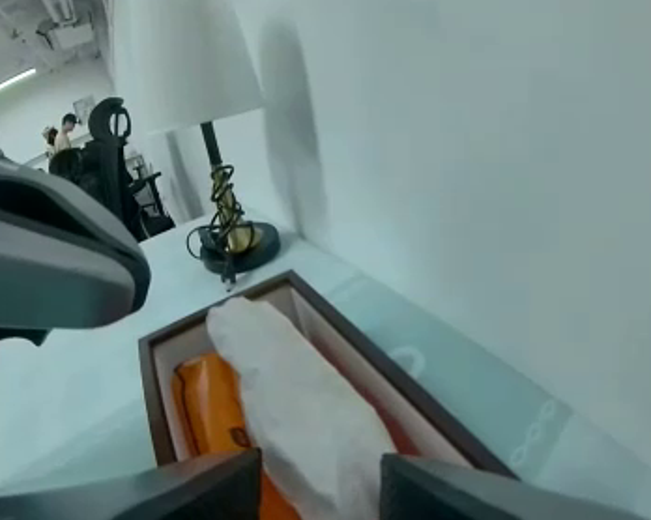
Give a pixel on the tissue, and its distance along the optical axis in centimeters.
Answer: (292,395), 12.5 centimeters
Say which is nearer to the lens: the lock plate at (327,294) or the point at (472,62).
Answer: Not in view.
